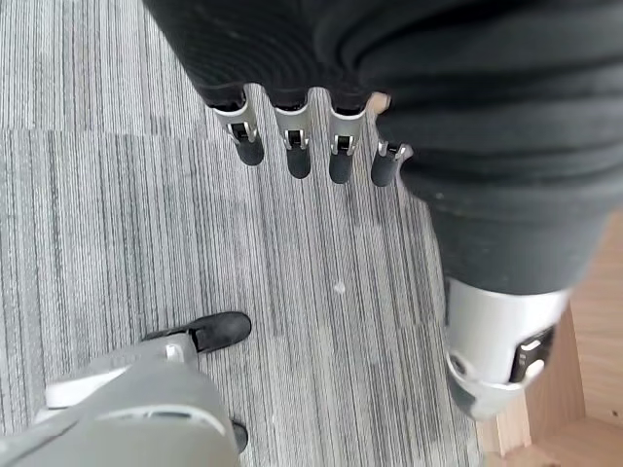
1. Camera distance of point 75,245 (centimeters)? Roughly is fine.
About 52 cm
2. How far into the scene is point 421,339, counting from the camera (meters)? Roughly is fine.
About 0.72 m
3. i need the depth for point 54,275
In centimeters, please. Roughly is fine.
About 50 cm
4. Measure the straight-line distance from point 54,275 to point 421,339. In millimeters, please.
About 734 mm
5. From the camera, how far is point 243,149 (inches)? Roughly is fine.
About 6 in
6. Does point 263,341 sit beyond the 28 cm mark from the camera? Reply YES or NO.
YES
